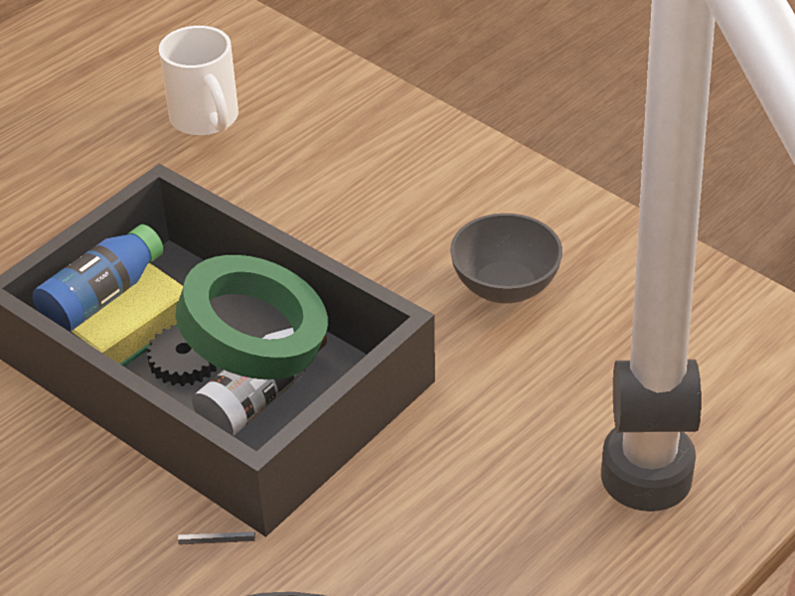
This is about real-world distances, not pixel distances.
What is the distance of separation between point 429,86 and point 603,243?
1.382 meters

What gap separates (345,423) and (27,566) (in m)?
0.253

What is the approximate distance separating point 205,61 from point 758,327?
0.583 metres

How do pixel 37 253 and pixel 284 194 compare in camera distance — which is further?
pixel 284 194

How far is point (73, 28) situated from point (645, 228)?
0.808 meters

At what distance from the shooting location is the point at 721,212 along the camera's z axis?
8.372 ft

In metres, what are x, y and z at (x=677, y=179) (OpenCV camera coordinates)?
(0.181, -0.077, 1.087)

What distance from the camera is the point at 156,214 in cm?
143.8

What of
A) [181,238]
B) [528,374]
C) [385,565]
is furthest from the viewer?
[181,238]

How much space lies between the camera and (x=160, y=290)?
54.10 inches

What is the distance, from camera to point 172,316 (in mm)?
1372

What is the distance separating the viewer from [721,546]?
121.6 centimetres

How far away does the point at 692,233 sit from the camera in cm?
111.4

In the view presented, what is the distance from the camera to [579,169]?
8.639 ft

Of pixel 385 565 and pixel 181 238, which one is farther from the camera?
pixel 181 238

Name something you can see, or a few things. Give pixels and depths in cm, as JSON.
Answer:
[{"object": "bowl", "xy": [506, 256], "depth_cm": 143.7}, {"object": "gear", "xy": [176, 359], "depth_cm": 134.4}]

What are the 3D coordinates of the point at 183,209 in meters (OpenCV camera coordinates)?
(-0.181, -0.075, 1.422)

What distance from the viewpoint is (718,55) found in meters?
2.843
